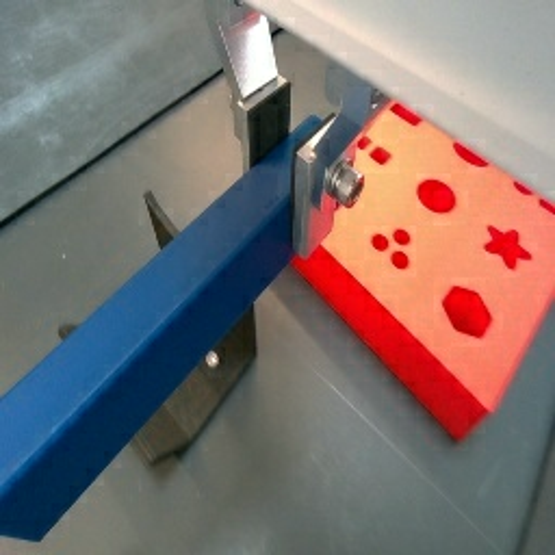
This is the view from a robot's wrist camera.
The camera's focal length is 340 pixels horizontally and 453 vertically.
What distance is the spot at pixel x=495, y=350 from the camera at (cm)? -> ~24.2 centimeters.
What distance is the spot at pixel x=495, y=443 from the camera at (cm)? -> ~26.1 centimeters.
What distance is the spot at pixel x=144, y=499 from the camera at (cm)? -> ~24.5 centimeters.
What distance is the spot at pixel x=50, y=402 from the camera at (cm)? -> ~10.6 centimeters.
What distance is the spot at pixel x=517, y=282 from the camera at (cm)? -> ~26.9 centimeters.
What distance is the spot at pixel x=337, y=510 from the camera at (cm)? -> ~24.1 centimeters.
